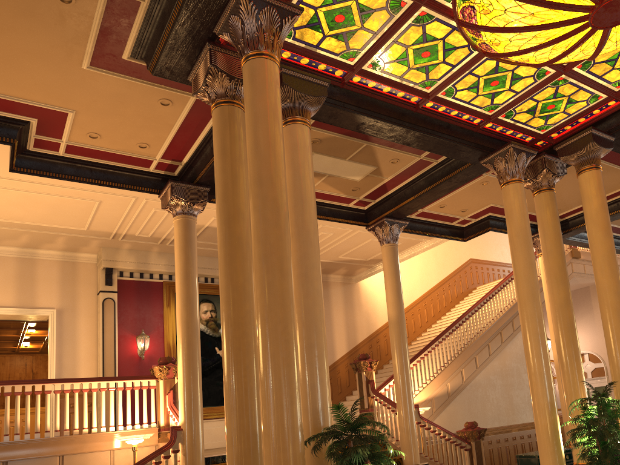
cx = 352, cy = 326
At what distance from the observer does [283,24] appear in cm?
502

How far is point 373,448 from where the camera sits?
17.0 feet

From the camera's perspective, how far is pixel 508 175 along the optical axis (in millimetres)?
8318

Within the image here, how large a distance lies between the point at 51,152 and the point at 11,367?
10.4 metres

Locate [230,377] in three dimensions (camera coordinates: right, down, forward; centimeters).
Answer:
(-117, 50, 510)

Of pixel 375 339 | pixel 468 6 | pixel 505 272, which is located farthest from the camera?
pixel 505 272

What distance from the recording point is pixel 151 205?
10.1m

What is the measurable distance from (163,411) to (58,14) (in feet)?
19.2

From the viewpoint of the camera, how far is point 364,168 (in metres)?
9.20

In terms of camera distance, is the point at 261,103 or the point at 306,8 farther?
the point at 306,8

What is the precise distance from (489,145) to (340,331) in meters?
8.58

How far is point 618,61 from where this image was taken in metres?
6.89

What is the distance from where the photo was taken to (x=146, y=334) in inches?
484

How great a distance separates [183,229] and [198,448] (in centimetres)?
344

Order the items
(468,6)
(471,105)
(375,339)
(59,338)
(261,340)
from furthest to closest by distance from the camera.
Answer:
1. (375,339)
2. (59,338)
3. (471,105)
4. (468,6)
5. (261,340)

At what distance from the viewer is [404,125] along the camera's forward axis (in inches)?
293

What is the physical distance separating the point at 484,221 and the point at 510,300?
167 inches

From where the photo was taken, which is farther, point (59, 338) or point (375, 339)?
point (375, 339)

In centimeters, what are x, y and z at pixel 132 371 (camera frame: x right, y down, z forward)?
(-507, 105, 1222)

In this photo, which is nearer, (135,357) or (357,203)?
(357,203)

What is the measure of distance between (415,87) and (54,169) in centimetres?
542

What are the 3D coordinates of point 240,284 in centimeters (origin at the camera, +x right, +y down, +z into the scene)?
(-111, -41, 525)

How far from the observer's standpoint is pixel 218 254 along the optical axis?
5.38m
